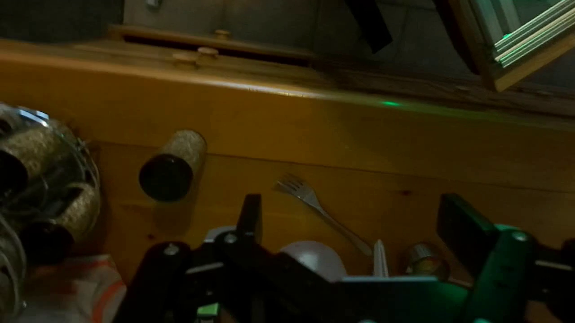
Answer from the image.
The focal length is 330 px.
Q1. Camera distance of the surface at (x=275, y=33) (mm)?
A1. 1175mm.

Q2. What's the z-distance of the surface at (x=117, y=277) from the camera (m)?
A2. 0.427m.

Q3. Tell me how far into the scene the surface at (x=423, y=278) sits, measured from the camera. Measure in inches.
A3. 3.9in.

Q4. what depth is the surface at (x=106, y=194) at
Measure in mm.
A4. 406mm.

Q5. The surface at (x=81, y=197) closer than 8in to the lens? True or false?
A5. False.

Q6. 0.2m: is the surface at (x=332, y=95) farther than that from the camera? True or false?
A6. True.

